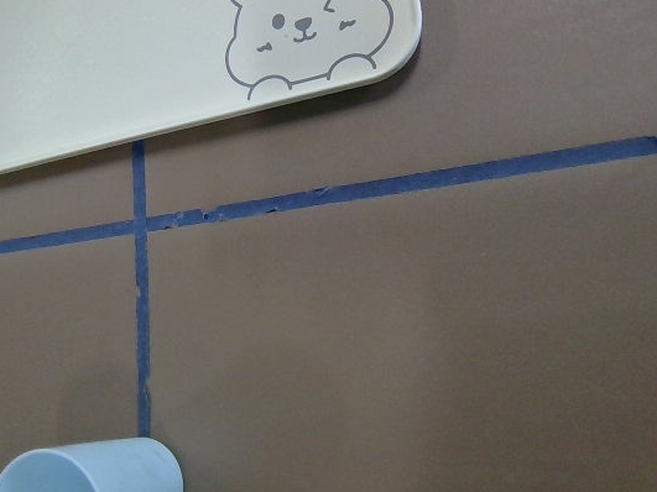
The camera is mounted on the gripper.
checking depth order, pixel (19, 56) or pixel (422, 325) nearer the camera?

Pixel (422, 325).

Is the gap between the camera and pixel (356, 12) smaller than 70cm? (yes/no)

Yes.

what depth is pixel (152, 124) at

39cm.

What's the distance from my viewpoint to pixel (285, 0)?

36cm.

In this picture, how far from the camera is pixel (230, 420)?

35cm.

